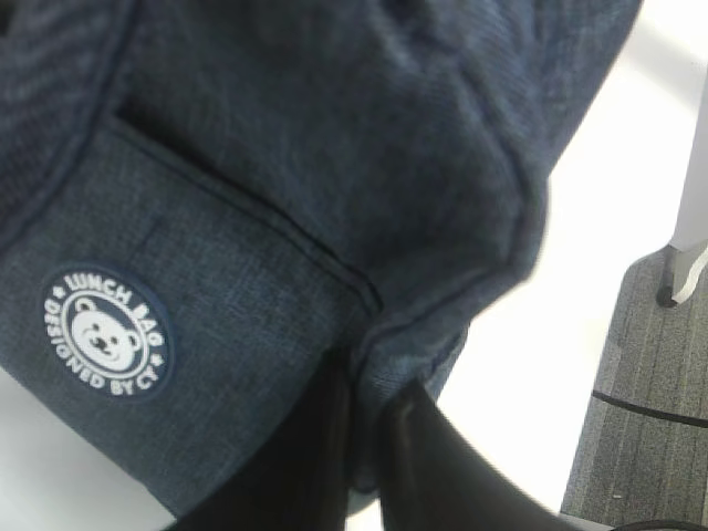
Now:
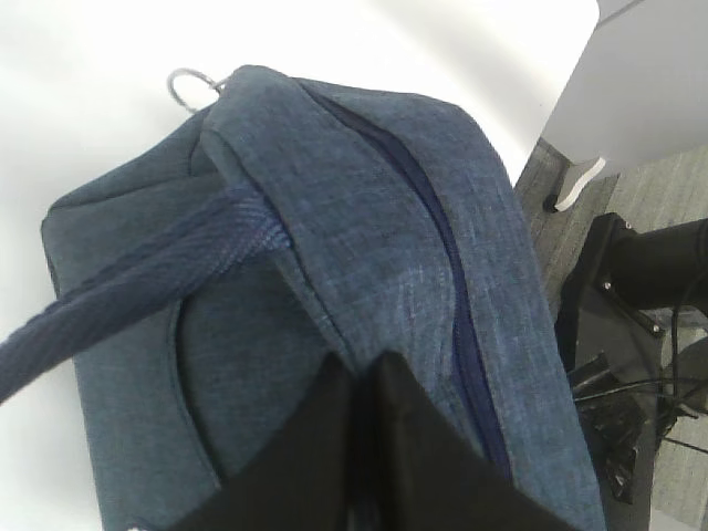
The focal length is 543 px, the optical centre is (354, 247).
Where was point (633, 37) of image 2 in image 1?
out of view
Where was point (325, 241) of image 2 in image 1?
out of view
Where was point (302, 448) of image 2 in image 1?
on the gripper
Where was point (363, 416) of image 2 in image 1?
on the gripper
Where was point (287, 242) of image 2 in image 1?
out of view
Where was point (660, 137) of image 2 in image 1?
out of view
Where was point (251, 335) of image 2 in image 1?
out of view
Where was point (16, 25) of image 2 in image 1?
out of view
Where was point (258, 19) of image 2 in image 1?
out of view
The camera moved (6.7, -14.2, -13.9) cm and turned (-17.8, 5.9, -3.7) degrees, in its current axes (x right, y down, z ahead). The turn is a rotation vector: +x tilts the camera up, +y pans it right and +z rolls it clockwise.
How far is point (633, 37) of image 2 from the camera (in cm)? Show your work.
In image 1: out of view, so can't triangulate
Estimated depth: about 120.0 cm
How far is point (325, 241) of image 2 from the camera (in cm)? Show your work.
In image 1: out of view, so can't triangulate
Estimated depth: about 10.9 cm
